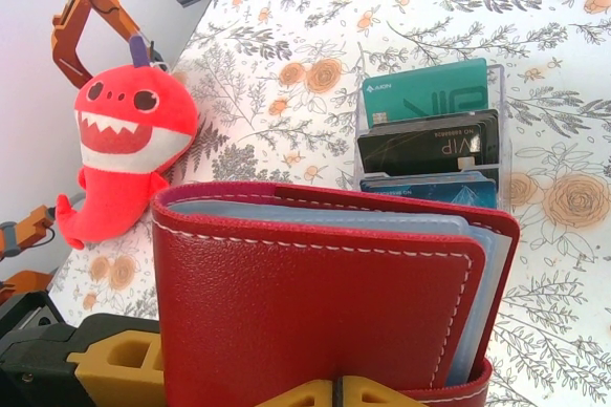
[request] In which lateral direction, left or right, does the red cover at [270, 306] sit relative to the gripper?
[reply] left
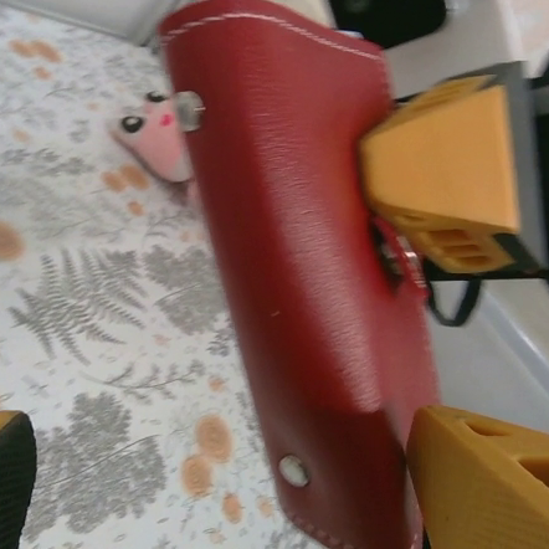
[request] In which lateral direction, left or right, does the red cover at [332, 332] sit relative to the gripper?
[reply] right
